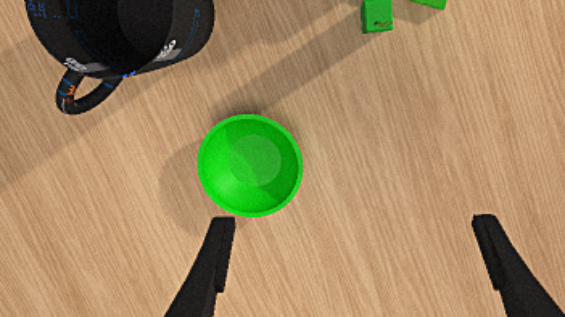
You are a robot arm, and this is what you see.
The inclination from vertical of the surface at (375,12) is 90 degrees.
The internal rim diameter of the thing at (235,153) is 7.3 cm.
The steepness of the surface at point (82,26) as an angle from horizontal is 87 degrees.
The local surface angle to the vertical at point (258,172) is 90 degrees.
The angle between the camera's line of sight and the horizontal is 74 degrees.
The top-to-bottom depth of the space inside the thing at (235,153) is 1.9 cm.
